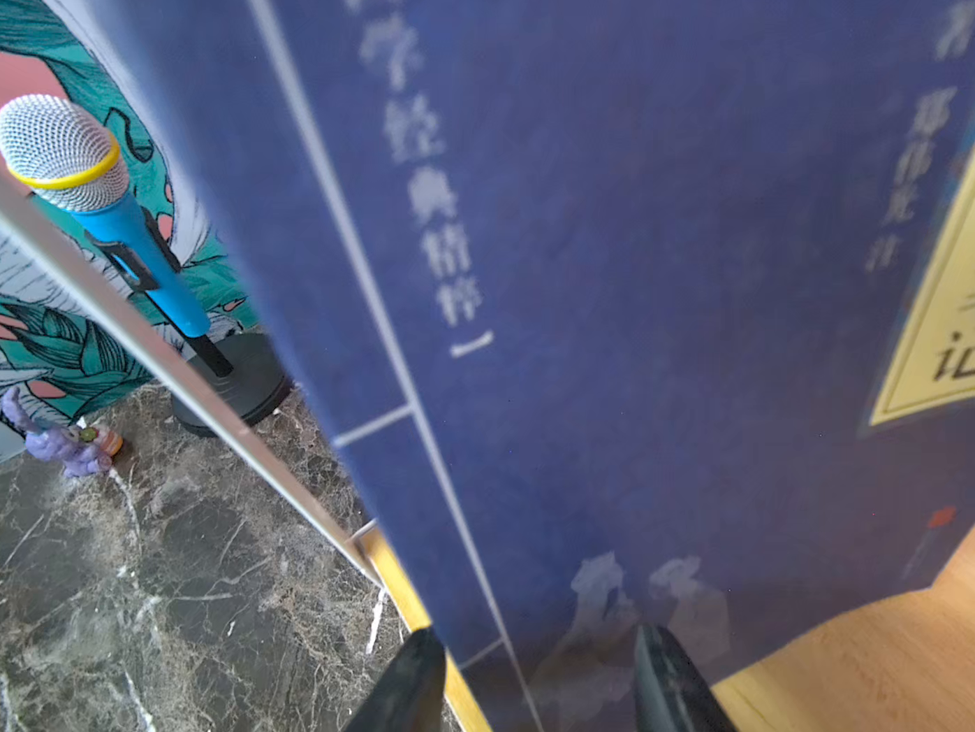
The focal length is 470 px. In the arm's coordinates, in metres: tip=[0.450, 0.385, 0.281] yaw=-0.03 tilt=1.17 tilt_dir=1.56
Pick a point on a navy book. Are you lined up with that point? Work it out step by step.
Navy book: pixel (669, 277)
Spot straight below the gripper: (529, 654)
Gap right in the image ≈ 0.020 m
Gap up in the image ≈ 0.025 m
Image right, in the arm's axes = (cos(yaw), sin(yaw)) = (cos(-0.03), sin(-0.03)) = (1.000, -0.030)
Image up, in the arm's axes = (-sin(yaw), cos(yaw)) = (0.030, 1.000)
Move = gap right × image right + gap up × image up = 0.020 × (1.000, -0.030) + 0.025 × (0.030, 1.000) = (0.021, 0.024) m
Goal = tip + move = (0.450, 0.385) + (0.021, 0.024) = (0.471, 0.409) m
Distance to move = √(0.021² + 0.024²) = 0.032 m
Lined up (within 0.02 m)? 0.032 ≥ 0.02, so no
